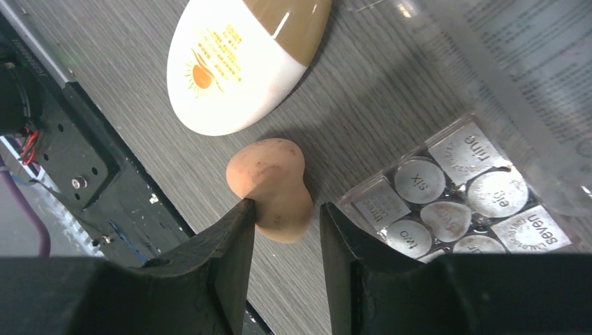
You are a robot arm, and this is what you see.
The real-world distance between the white oval compact at (x=230, y=69) and the peach sponge at (x=271, y=183) is approximately 5.4 cm.
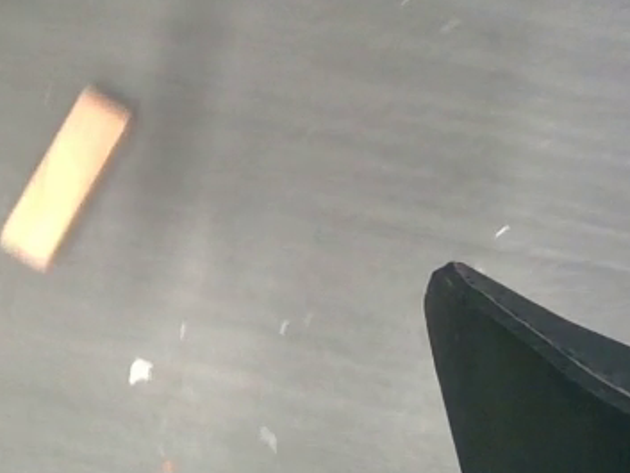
The real-world distance between pixel (x=347, y=204) and the peach sponge at (x=66, y=179) is approximately 12.3 cm.
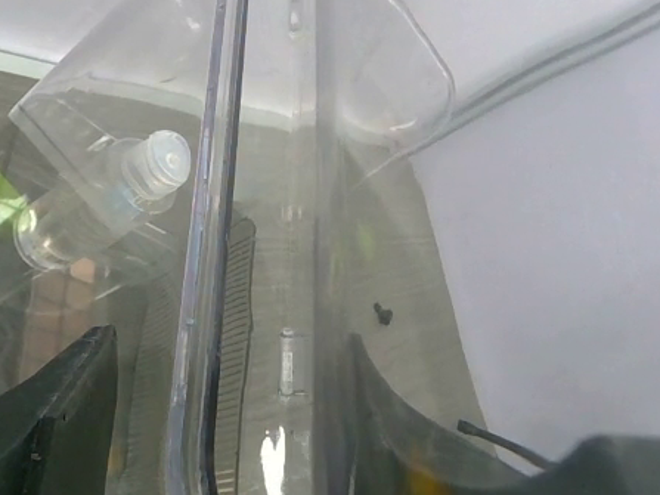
The real-world distance between pixel (x=536, y=27) and pixel (x=548, y=325) is approximately 39.8 cm.
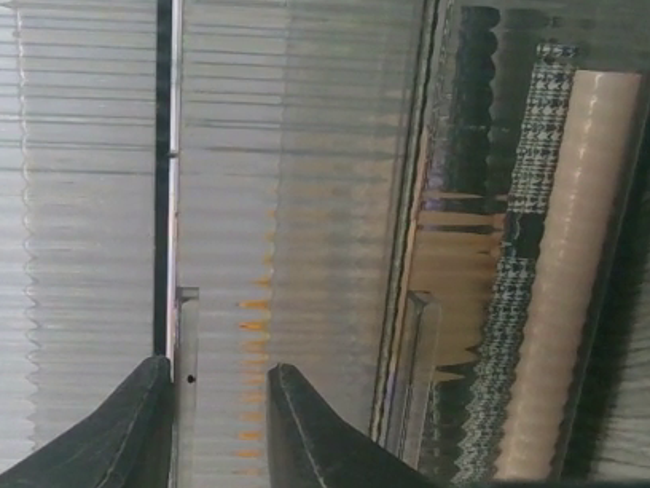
The real-world distance between pixel (x=292, y=83) and pixel (x=199, y=423) is approximately 7.2 cm.
